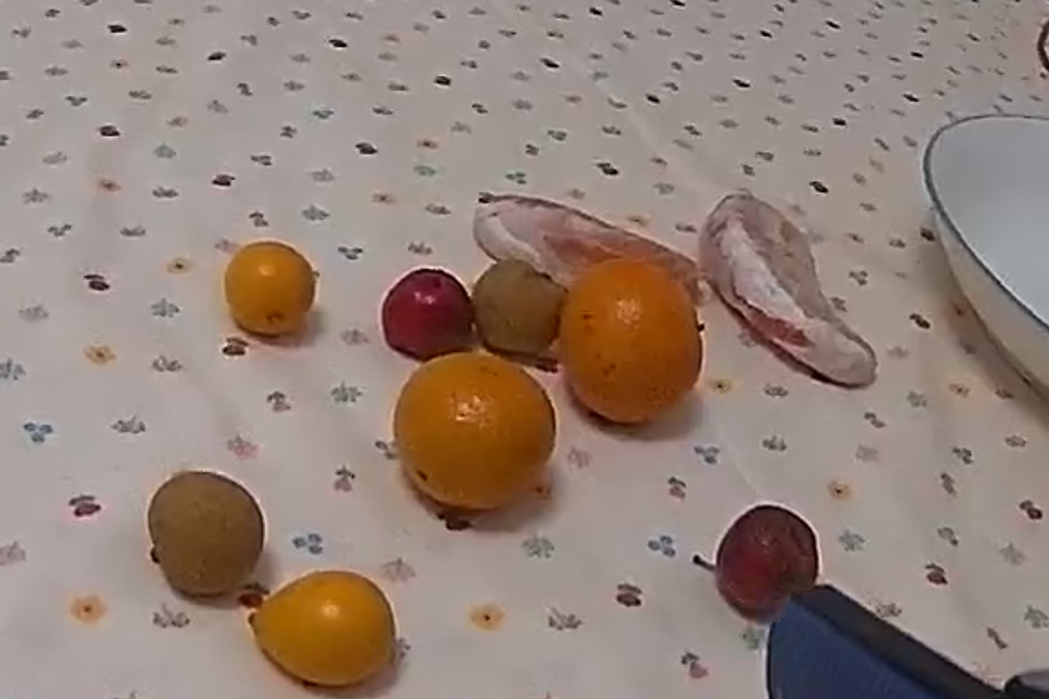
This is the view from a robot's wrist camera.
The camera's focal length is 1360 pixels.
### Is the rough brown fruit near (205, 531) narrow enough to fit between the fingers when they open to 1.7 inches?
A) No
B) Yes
B) Yes

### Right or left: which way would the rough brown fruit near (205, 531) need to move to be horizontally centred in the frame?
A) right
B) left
A) right

